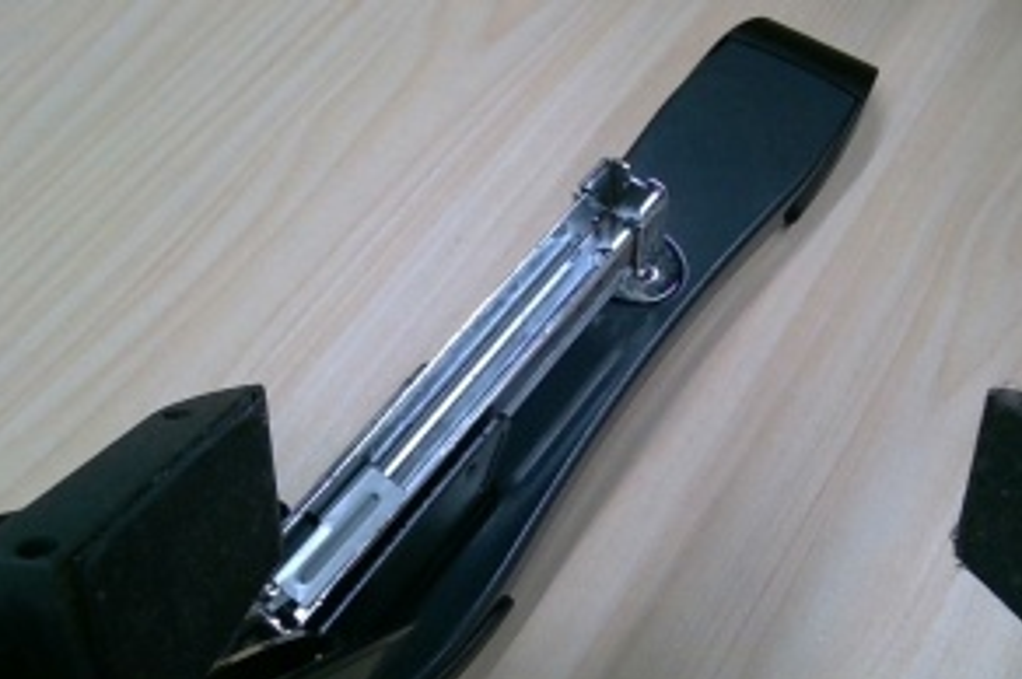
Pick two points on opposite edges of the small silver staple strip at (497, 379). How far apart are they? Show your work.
Real span: about 12.0 cm
Edges: (278, 628), (663, 193)
Apparent span = sqrt((663 - 278)^2 + (628 - 193)^2) = 581 px
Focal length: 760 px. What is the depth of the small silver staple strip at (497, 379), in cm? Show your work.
Distance from the camera = focal length * real span / apparent span = 760 * 12.0 / 581 = 15.7 cm
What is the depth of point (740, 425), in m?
0.195
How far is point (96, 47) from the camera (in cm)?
26.0
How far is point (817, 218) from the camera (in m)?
0.219
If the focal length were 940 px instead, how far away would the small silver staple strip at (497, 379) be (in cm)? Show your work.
Distance from the camera = focal length * real span / apparent span = 940 * 12.0 / 581 = 19.4 cm
